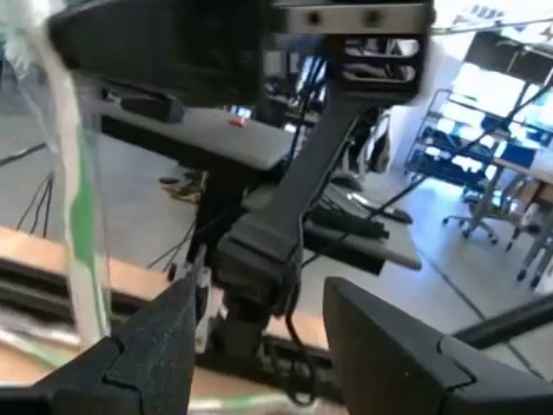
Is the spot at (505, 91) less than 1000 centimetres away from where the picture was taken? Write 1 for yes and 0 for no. 1
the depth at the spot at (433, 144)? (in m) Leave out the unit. 5.181
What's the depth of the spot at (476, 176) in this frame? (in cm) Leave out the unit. 518.4
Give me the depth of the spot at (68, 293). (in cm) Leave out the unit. 47.3
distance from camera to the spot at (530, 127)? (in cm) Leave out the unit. 498.7
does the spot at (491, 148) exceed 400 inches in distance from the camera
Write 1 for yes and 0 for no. 0
